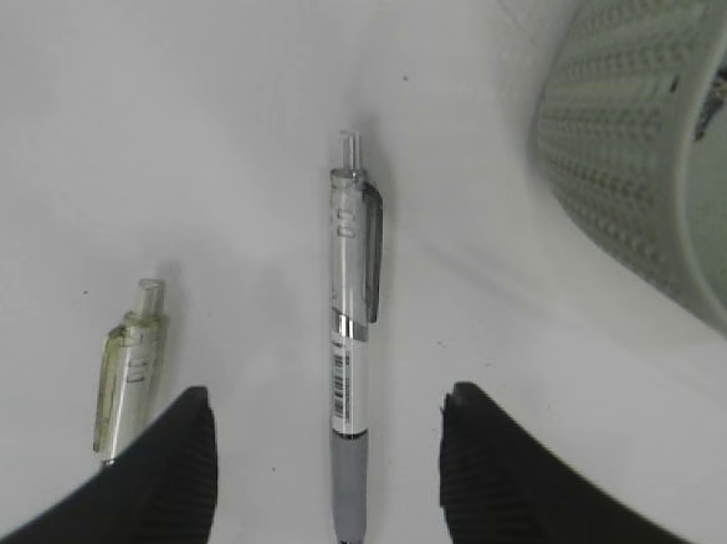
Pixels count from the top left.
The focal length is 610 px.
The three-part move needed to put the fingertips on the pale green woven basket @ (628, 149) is 5.4 centimetres right, 4.8 centimetres up and 0.7 centimetres forward.
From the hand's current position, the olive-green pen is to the left.
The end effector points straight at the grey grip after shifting 0.8 centimetres right and 7.3 centimetres down.
